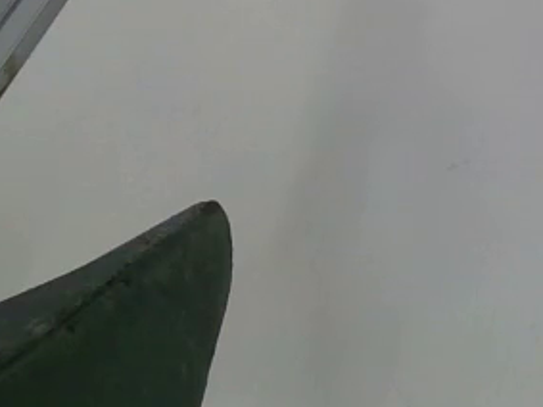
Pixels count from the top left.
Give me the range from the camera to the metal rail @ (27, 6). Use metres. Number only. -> 0.36
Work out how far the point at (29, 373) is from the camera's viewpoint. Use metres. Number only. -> 0.09
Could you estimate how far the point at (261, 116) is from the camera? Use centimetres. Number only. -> 29
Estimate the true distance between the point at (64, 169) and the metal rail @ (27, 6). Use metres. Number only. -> 0.10
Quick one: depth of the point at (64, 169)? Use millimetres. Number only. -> 295
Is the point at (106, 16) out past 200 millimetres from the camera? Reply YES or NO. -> YES.
